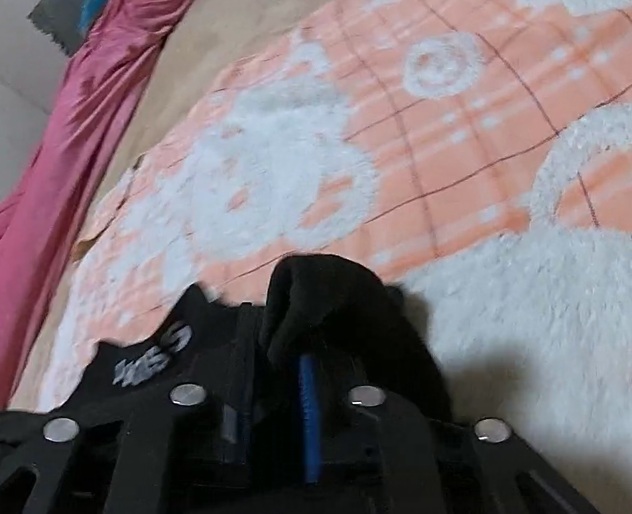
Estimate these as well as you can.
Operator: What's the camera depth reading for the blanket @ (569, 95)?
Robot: approximately 17.1 cm
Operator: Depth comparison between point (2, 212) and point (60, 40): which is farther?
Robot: point (60, 40)
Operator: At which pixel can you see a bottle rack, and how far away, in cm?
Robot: not in the image
